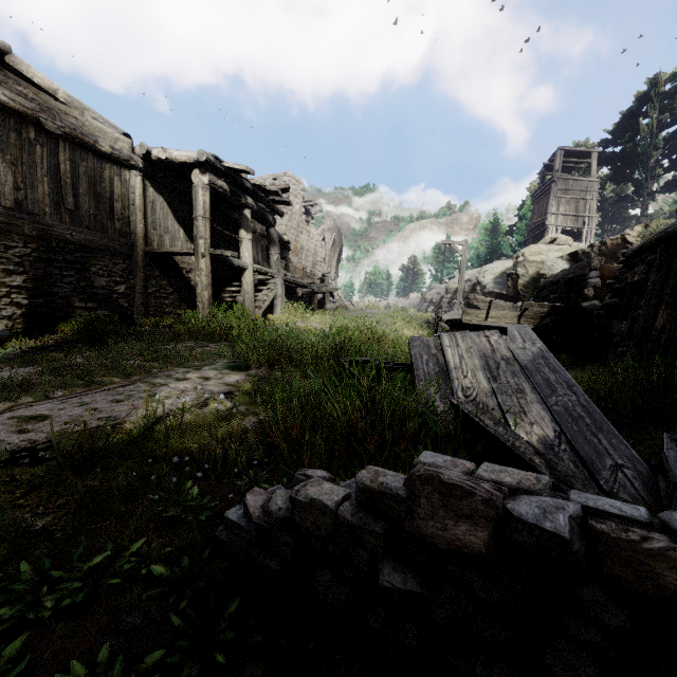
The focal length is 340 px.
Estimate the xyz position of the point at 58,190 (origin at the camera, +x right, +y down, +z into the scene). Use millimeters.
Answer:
(-6461, -3407, 7816)

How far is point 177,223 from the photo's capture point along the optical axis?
1143cm

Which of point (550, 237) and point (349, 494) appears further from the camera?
point (550, 237)

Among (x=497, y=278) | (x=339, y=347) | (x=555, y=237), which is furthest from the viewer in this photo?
(x=497, y=278)

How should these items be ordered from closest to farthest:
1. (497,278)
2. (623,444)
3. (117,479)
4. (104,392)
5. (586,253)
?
1. (117,479)
2. (623,444)
3. (104,392)
4. (586,253)
5. (497,278)

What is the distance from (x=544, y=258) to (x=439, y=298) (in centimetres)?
1677

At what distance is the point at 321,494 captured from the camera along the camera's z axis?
4.58ft

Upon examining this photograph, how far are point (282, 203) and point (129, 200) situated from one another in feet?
17.2

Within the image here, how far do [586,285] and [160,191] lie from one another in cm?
1320

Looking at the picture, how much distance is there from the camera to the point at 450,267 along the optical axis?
58031mm

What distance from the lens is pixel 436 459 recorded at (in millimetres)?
1277

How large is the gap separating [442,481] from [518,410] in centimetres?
230

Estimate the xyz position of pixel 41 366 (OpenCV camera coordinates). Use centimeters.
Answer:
(-395, 37, 450)

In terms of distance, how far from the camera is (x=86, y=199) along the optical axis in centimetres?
845

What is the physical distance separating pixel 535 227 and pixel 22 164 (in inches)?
1241

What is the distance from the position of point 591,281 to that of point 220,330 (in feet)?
33.4

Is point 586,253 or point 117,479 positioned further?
point 586,253

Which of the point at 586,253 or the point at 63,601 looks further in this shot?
the point at 586,253

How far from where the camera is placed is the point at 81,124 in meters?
8.37

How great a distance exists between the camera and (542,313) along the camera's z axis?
347 inches

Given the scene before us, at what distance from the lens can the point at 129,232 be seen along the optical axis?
971 centimetres

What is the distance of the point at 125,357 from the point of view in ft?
17.2

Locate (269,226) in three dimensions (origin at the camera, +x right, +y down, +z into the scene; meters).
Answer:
(-2.79, -4.49, 13.63)
